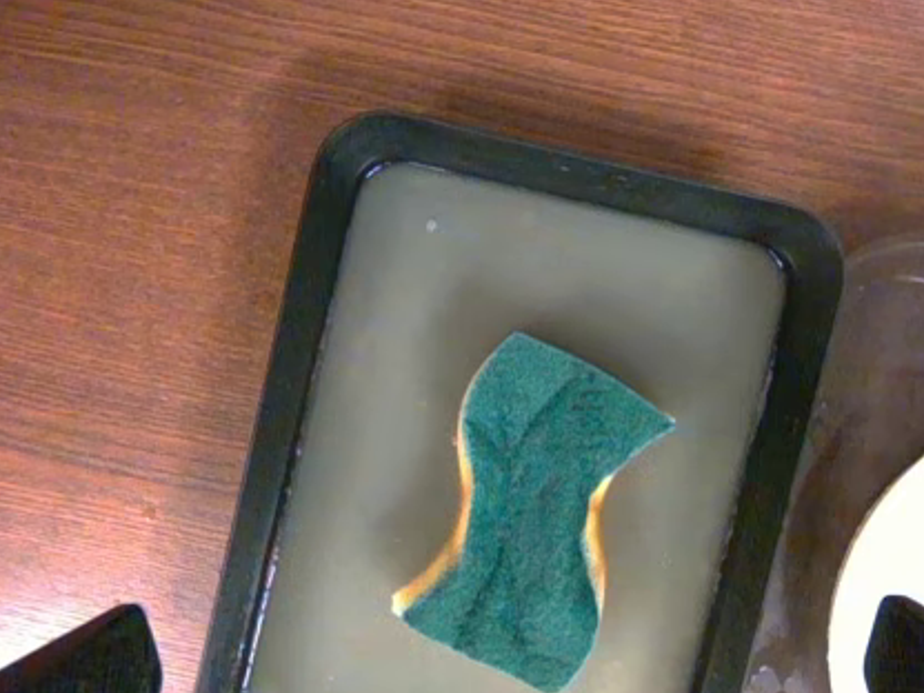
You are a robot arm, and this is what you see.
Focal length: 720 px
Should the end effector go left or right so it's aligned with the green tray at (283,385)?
Left for the green tray at (283,385).
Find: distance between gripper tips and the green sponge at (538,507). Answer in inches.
I'd put it at 6.5 in.
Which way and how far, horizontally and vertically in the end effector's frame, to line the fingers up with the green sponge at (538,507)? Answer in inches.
You'd move 0.3 in to the right and 3.2 in down.
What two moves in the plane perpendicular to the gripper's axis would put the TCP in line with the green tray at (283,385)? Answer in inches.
Aligning the claw with the green tray at (283,385) in the tool frame takes 3.5 in to the left and 1.9 in down.
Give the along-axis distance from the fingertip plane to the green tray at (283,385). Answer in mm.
I'd say 173 mm.
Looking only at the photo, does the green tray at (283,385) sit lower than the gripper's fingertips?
No.
